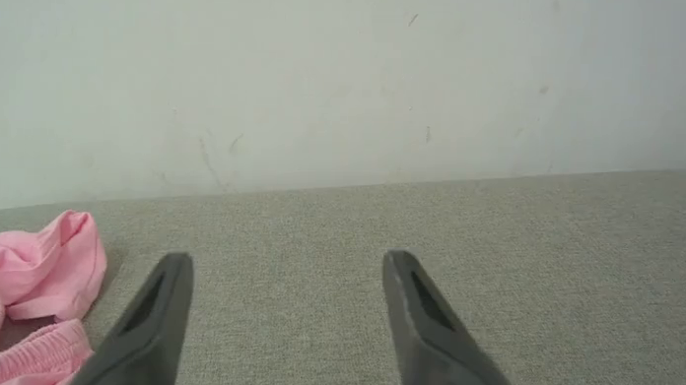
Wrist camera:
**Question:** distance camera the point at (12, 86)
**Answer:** From where the picture was taken, the point at (12, 86) is about 19.3 inches away.

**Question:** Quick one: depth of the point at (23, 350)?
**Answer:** From the viewpoint of this photo, the point at (23, 350) is 9.1 inches away.

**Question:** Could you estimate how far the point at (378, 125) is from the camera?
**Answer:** The scene depth at the point at (378, 125) is 21.9 inches.

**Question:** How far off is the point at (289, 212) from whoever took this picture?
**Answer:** From the look of it, the point at (289, 212) is 16.2 inches from the camera.

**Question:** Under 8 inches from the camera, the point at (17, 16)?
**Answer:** nope

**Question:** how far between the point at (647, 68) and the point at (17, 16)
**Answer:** The distance of the point at (647, 68) from the point at (17, 16) is about 25.8 inches.

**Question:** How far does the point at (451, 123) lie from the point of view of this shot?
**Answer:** The point at (451, 123) sits 22.1 inches from the camera.

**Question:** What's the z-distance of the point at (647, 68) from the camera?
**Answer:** The z-distance from the camera to the point at (647, 68) is 21.3 inches.

